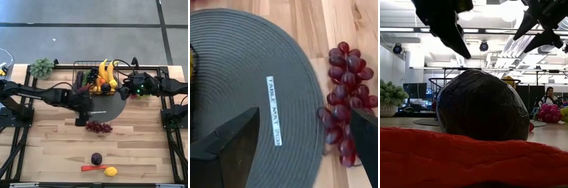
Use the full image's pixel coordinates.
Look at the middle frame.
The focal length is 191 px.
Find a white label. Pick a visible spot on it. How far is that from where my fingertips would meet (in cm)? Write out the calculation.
Where the fingertips would meet: pixel (309, 117), depth ≈ 11.0 cm
White label: pixel (273, 118), depth ≈ 25.8 cm
Forward = object depth - fingertip depth = 25.8 - 11.0 = 14.8 cm
Right of the fingertips ≈ -3.5 cm
Down from the fingertips ≈ 2.7 cm
Total distance = √(forward² + right² + down²) = √(14.8² + (-3.5)² + 2.7²) = 15.4 cm
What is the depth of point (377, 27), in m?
0.281
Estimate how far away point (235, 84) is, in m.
0.278
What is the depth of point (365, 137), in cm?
8.9
